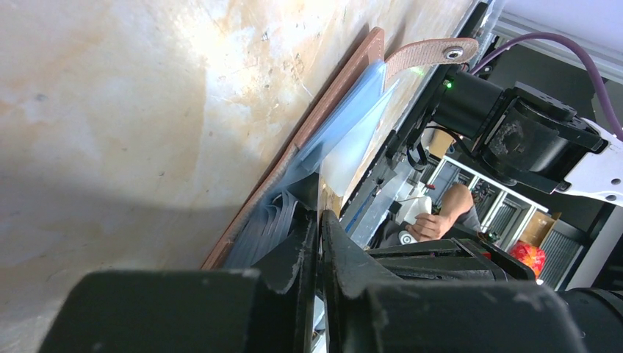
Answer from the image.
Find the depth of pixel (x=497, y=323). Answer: 31 mm
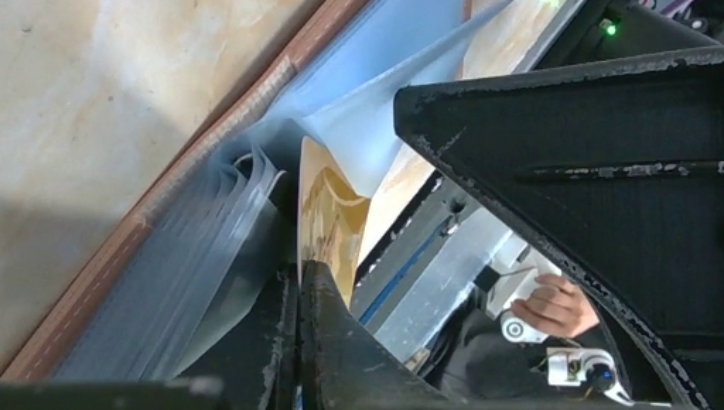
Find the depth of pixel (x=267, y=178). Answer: 125 mm
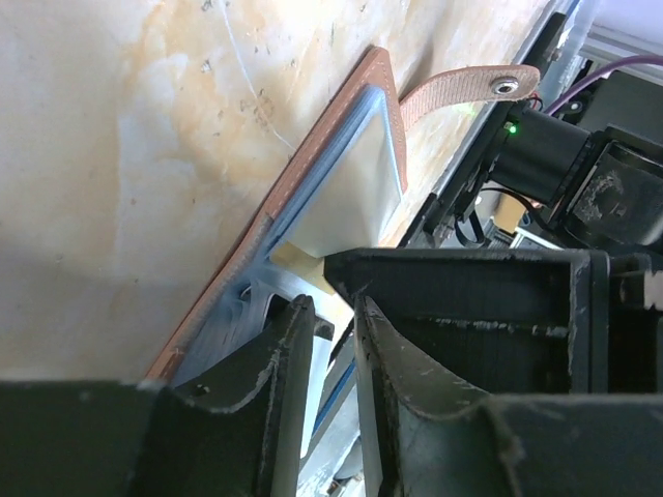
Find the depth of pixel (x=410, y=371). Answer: 86 mm
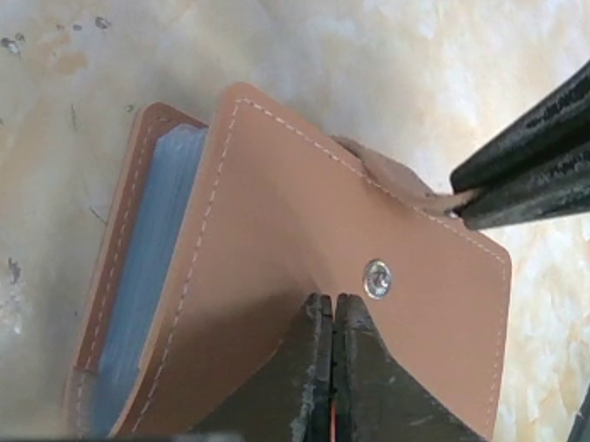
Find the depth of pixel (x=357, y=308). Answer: 135 mm
